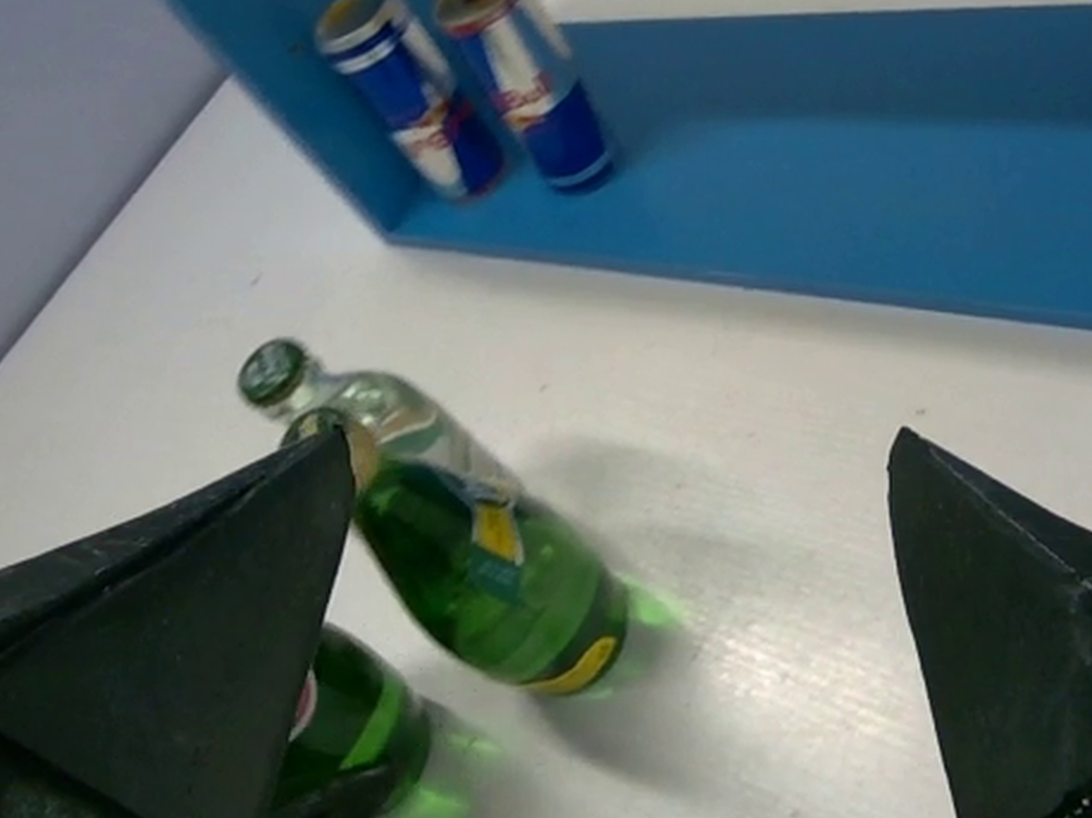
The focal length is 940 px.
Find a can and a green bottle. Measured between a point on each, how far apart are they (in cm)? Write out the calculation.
Can: pixel (504, 34), depth ~ 47.5 cm
Green bottle: pixel (489, 571), depth ~ 33.2 cm
Offset across the image ~ 23.7 cm
Depth offset = 47.5 - 33.2 = 14.3 cm
Distance = sqrt(offset across the image**2 + depth offset**2) = sqrt(23.7**2 + 14.3**2) = 27.7 cm
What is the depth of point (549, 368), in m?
0.51
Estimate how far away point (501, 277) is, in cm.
56.7
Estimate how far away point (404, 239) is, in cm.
60.9
